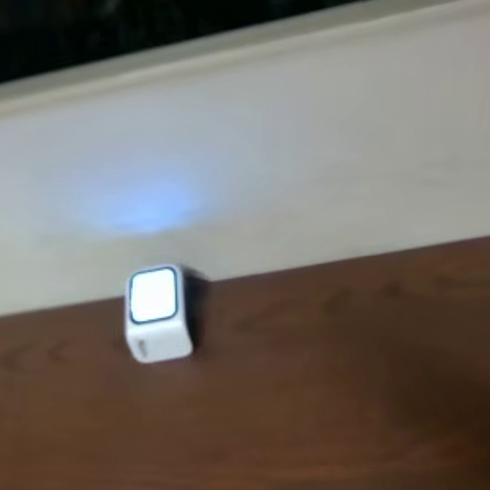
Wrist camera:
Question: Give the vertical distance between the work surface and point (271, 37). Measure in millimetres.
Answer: Roughly 371 mm.

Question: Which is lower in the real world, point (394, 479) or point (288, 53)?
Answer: Point (394, 479).

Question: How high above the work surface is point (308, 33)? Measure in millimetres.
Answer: Roughly 369 mm.

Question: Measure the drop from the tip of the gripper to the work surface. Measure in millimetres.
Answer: Roughly 524 mm.

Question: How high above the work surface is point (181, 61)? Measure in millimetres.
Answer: Roughly 369 mm.

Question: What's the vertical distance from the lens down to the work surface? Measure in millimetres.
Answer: Roughly 610 mm.

